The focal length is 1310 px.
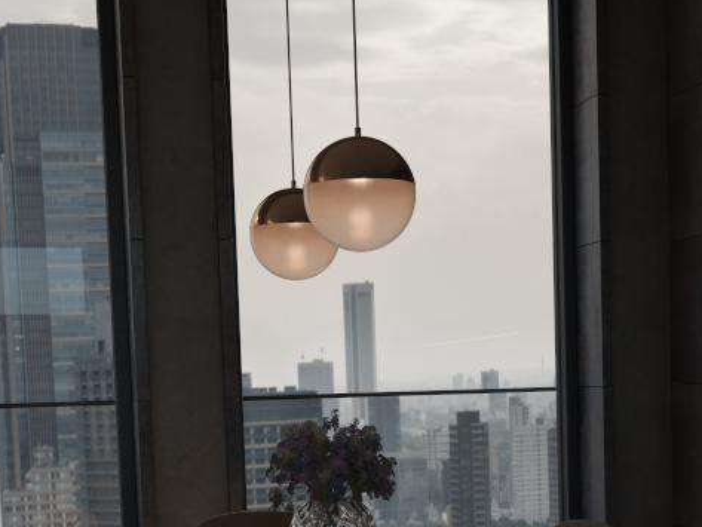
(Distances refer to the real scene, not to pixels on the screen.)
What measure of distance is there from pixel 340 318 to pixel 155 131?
3.46ft

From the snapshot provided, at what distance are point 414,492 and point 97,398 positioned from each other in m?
1.37

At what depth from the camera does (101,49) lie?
534 centimetres

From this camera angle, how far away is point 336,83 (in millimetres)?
5595

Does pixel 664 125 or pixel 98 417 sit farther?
pixel 664 125

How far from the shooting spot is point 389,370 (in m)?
5.53

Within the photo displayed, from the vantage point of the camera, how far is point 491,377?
18.5 feet

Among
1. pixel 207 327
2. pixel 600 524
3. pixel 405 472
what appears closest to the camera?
pixel 600 524

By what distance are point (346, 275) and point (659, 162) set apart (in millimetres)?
1405

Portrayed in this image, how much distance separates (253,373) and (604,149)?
1.72 metres

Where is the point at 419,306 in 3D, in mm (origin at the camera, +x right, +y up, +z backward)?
(289, -182, -5584)

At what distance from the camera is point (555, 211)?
5.77 meters

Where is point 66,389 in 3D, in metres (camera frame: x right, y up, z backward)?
(-1.12, -0.50, -5.21)

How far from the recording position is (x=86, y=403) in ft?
17.1

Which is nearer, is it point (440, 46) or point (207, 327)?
point (207, 327)

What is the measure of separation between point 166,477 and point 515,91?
2.23m

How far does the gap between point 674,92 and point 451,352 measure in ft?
4.65

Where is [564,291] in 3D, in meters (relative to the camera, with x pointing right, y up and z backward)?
(0.93, -0.12, -5.71)

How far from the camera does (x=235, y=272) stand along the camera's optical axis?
5375 millimetres

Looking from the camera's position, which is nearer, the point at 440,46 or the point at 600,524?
the point at 600,524

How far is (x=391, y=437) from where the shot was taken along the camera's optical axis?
5501 mm

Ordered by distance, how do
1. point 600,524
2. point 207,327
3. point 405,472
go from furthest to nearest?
1. point 405,472
2. point 207,327
3. point 600,524

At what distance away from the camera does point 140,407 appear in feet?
16.3
